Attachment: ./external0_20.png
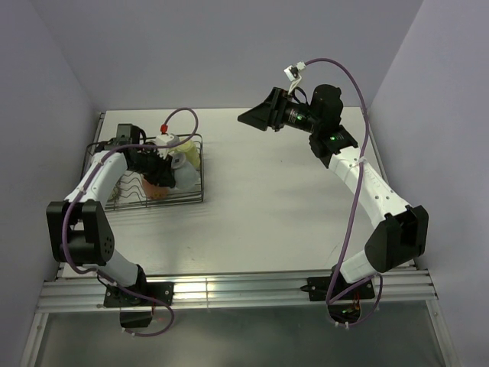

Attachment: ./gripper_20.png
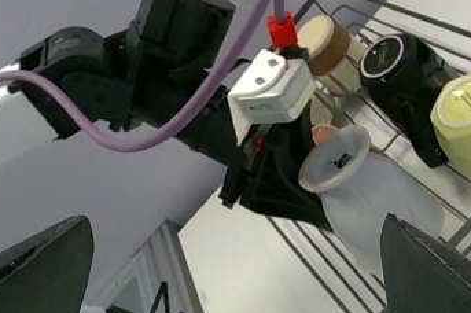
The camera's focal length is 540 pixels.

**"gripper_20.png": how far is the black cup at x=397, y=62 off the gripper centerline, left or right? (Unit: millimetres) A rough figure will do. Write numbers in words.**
right: one hundred thirty-four millimetres

